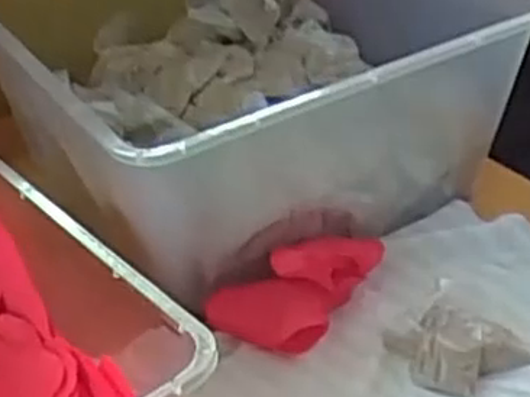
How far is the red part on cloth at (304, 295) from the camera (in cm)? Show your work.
Opposite edges: (232, 337), (378, 239)
Physical size ≈ 10.4 cm
Size in the image = √((378 − 232)² + (337 − 239)²) = 176 px
Focal length ≈ 950 px
Distance = focal length × physical size / size in the image = 950 × 10.4 / 176 = 56.1 cm
